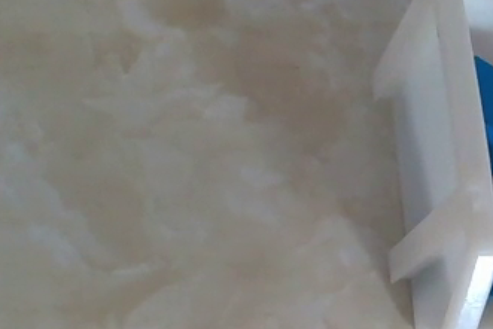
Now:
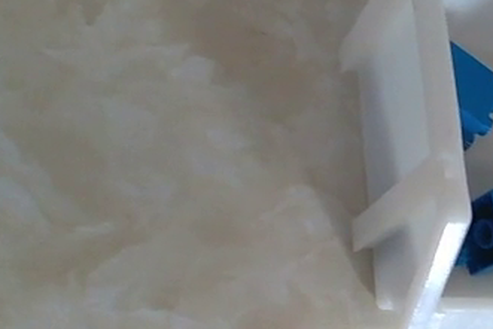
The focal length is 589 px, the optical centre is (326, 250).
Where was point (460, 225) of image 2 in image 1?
[492, 257]
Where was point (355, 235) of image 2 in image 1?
[391, 267]
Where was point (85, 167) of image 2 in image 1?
[123, 211]
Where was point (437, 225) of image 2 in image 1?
[467, 258]
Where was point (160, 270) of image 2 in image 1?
[196, 309]
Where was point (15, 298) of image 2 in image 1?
out of view
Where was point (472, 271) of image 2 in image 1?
out of view
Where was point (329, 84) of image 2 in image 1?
[363, 113]
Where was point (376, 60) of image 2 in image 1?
[408, 87]
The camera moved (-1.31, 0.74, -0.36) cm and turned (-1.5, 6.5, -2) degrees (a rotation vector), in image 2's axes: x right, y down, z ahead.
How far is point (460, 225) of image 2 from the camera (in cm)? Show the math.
Match in image 1: (492, 257)
Lens distortion: small
With the camera's turn undone = (492, 257) rotated by (1.5, -6.5, 2) degrees = (422, 246)
Shift in x = 422 − 460 = -38 px
Pixels from centre = 422 − 326 = 96 px
Depth = (focal length × move right − pixels from centre × move ahead) / shift = (589 × (-1.31) − 96 × (-0.36)) / (-38) = (-771.59 − (-34.56)) / (-38) = -737.03 / (-38) = 19.4 cm
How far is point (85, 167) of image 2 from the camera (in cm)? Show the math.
Match in image 1: (123, 211)
Lens distortion: small
With the camera's turn undone = (123, 211) rotated by (1.5, -6.5, 2) degrees = (46, 185)
Shift in x = 46 − 85 = -39 px
Pixels from centre = 46 − 326 = -280 px
Depth = (focal length × move right − pixels from centre × move ahead) / shift = (589 × (-1.31) − (-280) × (-0.36)) / (-39) = (-771.59 − 100.8) / (-39) = -872.39 / (-39) = 22.4 cm
